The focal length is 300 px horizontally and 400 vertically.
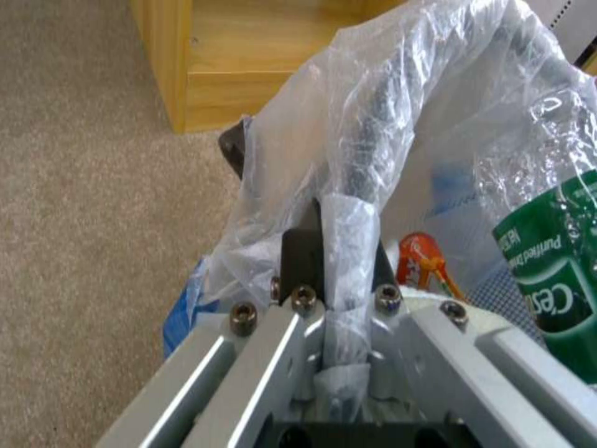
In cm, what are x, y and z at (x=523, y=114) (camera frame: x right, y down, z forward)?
(12.1, -4.4, 16.0)

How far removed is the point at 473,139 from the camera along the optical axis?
0.179m

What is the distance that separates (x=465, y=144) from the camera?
182mm

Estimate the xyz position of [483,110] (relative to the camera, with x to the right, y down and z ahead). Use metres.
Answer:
(0.105, -0.048, 0.169)

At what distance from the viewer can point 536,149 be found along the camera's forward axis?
16.2cm

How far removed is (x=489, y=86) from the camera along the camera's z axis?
16.1 cm

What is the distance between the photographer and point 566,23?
1156 mm

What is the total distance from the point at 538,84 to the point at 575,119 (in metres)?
0.022

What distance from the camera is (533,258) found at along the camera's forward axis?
16.0 centimetres

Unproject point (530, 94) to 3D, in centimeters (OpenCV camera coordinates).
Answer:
(12.2, -5.1, 15.7)

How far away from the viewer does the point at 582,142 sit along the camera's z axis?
0.152 metres

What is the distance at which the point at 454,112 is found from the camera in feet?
0.572

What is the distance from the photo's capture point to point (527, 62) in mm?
152
